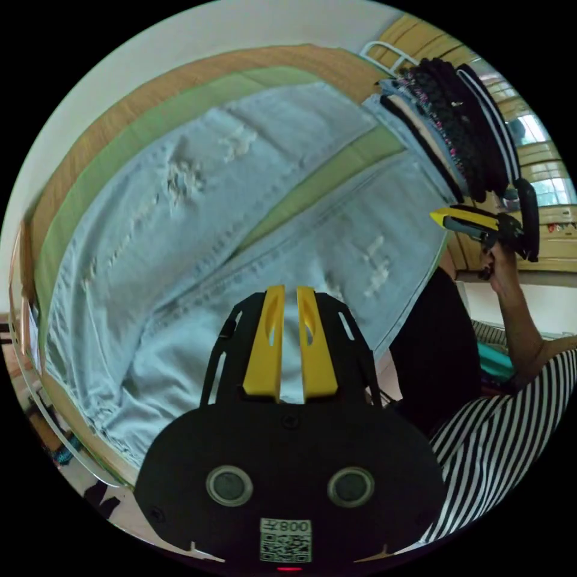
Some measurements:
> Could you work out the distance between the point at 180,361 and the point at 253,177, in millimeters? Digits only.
378
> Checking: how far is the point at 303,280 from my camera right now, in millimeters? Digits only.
295
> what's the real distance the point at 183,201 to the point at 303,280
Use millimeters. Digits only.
274
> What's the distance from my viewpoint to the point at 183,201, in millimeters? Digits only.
252
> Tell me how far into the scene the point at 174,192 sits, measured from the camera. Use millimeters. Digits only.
246
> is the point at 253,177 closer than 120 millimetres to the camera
Nope.
